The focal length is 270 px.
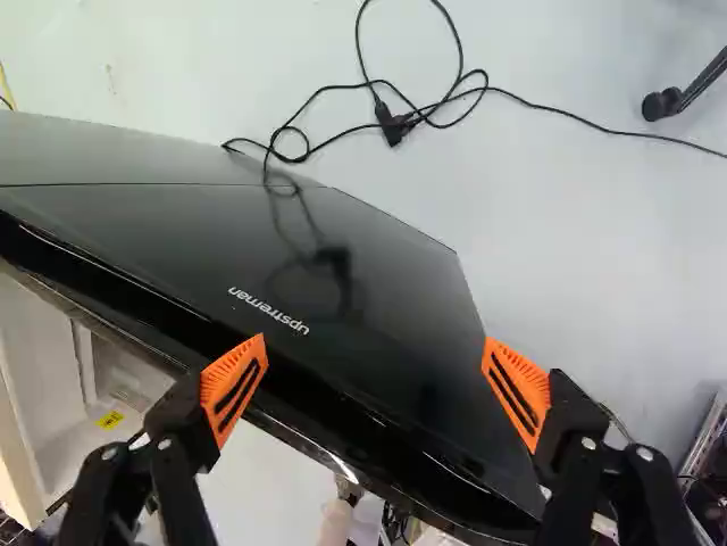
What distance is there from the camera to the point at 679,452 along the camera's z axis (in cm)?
93.9

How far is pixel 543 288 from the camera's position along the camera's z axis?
2.880 feet

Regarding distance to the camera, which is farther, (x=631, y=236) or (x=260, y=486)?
(x=260, y=486)

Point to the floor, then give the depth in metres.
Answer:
(568, 205), 0.795 metres

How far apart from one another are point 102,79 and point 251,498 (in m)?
2.051

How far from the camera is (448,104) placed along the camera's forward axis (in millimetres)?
778

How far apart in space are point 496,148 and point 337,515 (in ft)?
4.935

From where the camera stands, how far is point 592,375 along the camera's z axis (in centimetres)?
92.7

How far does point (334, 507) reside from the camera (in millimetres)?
1180

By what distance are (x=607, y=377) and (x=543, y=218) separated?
598 mm

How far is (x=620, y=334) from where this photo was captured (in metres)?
0.873

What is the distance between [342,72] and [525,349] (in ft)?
3.514

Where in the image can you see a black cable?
(394, 123)

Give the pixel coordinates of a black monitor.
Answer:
(392, 273)

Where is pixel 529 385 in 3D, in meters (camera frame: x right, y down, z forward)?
(0.075, 0.049, 0.130)

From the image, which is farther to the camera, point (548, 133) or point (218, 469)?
point (218, 469)

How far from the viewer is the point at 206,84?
0.888m

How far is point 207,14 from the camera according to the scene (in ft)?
2.691

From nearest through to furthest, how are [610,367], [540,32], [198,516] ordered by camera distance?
[198,516] < [540,32] < [610,367]

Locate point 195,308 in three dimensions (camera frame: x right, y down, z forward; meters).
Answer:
(-0.133, 0.018, 0.202)
